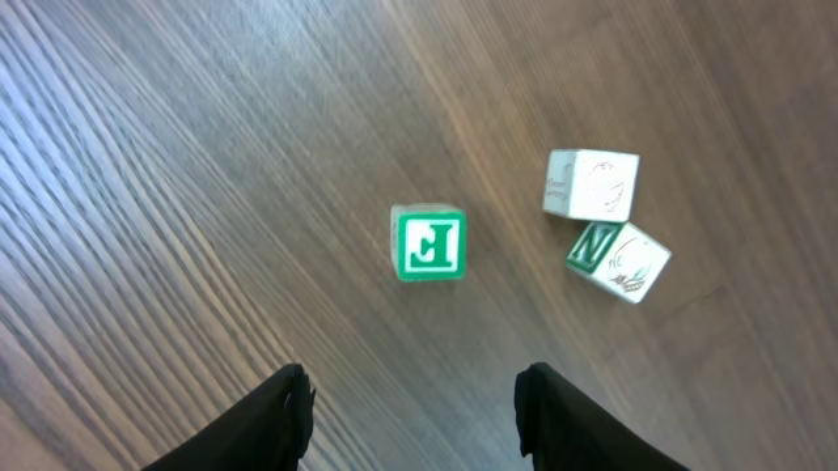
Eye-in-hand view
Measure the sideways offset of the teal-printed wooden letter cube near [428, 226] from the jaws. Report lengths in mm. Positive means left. -4
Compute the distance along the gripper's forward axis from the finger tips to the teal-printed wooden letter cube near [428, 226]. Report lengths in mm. 89
